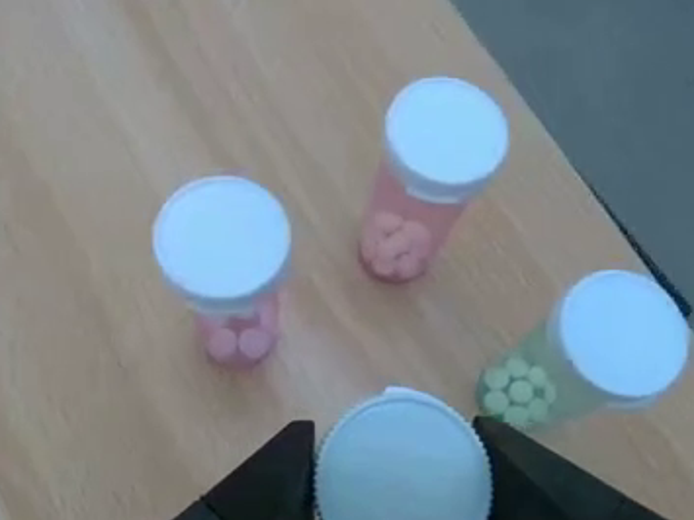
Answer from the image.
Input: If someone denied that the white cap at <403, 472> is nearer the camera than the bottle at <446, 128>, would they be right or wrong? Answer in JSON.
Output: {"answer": "wrong"}
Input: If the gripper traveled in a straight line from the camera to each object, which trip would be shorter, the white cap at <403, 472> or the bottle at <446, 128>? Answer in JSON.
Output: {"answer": "the white cap"}
